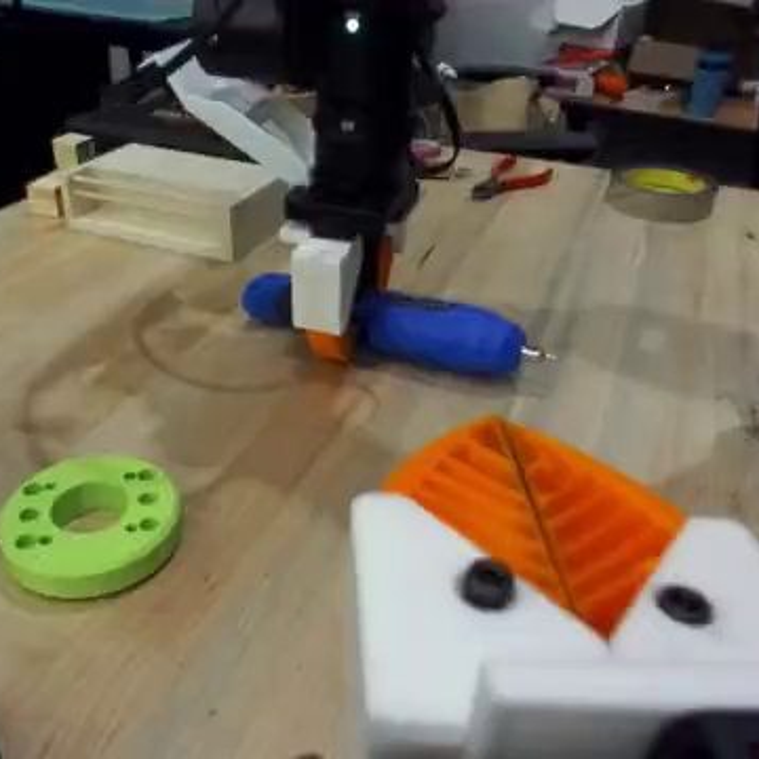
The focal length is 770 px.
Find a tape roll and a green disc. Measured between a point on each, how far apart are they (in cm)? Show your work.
Tape roll: at (656, 192), depth ≈ 77.7 cm
Green disc: at (91, 519), depth ≈ 39.9 cm
Gap in the image plane ≈ 53.2 cm
Depth gap = 77.7 - 39.9 = 37.8 cm
Distance = sqrt(gap in the image plane^2 + depth gap^2) = sqrt(53.2^2 + 37.8^2) = 65.3 cm
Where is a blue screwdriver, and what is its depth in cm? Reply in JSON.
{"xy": [433, 334], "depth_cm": 51.0}
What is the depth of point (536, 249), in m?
0.712
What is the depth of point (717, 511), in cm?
42.2
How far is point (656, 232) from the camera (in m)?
0.752
